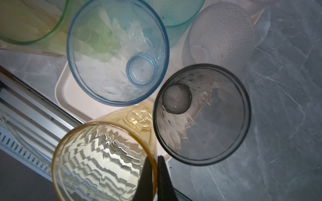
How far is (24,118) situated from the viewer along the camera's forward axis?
248 millimetres

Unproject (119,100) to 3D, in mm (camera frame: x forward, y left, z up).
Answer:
(98, 32, -3)

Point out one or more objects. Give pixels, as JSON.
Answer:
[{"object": "smoky grey glass", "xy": [202, 115]}]

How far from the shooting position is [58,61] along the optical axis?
9.11 inches

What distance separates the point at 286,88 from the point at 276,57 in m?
0.06

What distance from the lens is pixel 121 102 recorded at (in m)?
0.10

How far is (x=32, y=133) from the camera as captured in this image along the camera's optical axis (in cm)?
24.8

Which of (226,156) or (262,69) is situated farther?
(262,69)

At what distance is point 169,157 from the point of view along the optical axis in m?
0.24

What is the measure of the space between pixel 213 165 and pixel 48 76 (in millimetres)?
399

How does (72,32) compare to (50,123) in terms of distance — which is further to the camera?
(50,123)

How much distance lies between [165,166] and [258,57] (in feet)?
0.90

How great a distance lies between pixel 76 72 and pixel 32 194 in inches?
14.28

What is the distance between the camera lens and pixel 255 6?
0.21 metres

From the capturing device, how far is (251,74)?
9.09 inches

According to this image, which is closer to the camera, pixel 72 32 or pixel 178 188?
pixel 72 32

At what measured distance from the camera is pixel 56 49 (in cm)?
10.7

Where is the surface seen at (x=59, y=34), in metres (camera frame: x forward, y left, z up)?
(0.092, 0.080, 0.048)
